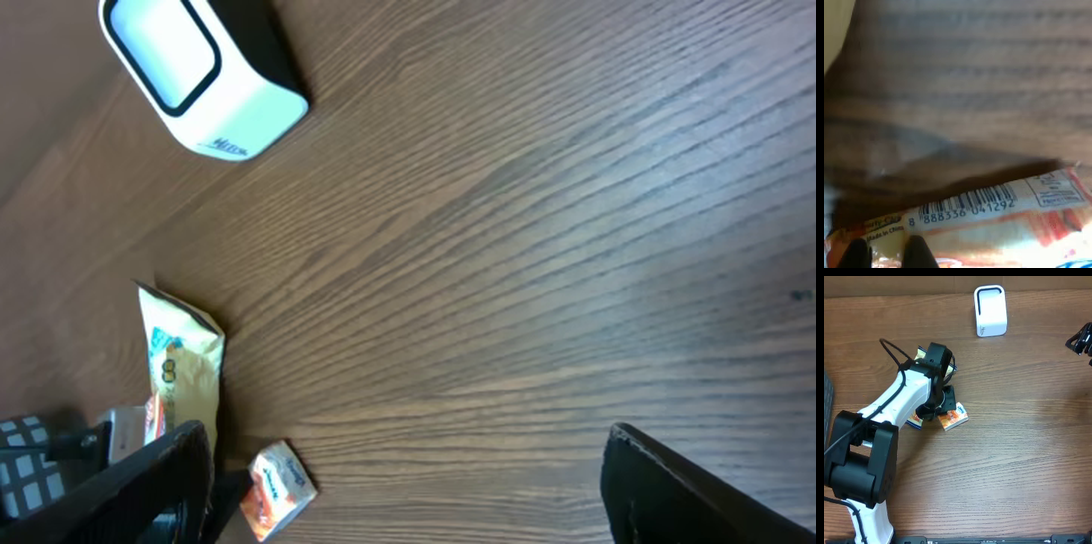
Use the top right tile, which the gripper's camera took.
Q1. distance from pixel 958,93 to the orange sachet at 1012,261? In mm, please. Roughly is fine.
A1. 44 mm.

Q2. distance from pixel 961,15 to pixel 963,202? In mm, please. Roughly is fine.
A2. 50 mm.

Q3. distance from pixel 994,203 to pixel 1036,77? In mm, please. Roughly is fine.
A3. 35 mm.

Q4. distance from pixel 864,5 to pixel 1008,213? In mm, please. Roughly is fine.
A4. 62 mm.

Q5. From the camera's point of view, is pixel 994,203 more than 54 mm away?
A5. Yes.

